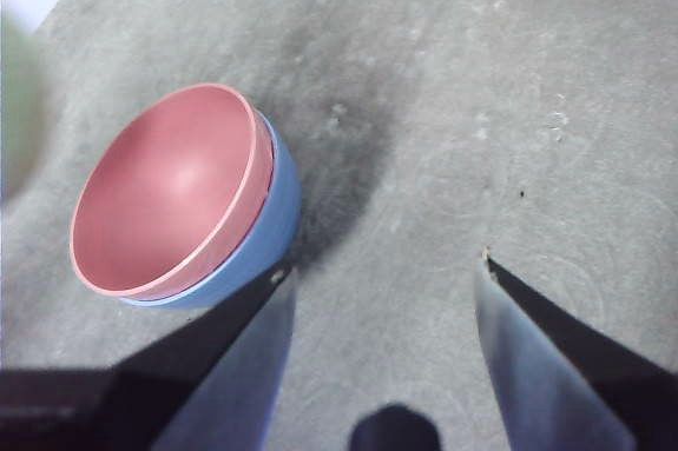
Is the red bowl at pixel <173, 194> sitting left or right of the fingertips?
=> left
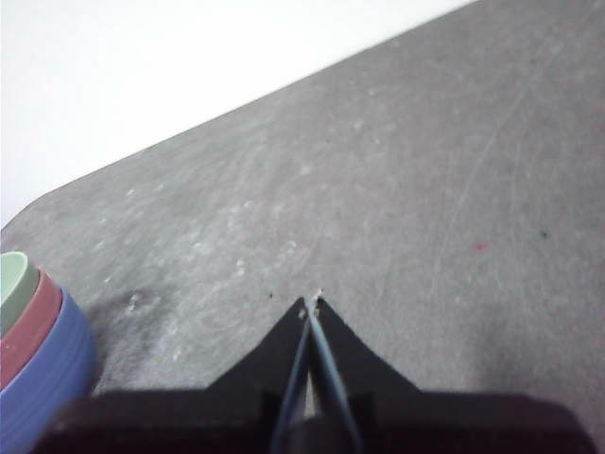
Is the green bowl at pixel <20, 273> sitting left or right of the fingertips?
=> left
